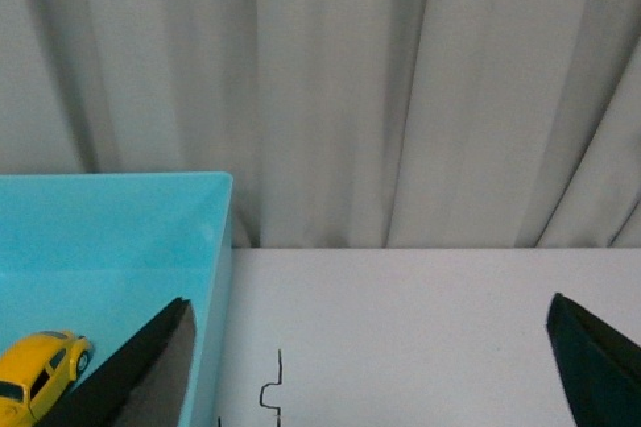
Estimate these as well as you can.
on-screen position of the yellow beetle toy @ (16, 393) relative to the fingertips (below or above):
below
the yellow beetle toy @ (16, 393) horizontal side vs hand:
left
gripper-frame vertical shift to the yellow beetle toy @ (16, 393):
down 205 mm
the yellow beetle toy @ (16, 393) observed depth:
328 mm
